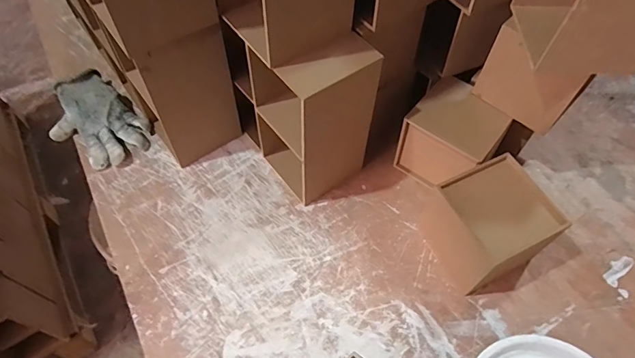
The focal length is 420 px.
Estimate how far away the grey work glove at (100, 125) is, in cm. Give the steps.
Edge pixels: (54, 84), (125, 158)
Physical size: about 16.2 cm
Size in pixels = sqrt((125 - 54)^2 + (158 - 84)^2) = 103 px
Depth = focal length * physical size / size in pixels = 420 * 16.2 / 103 = 66.1 cm
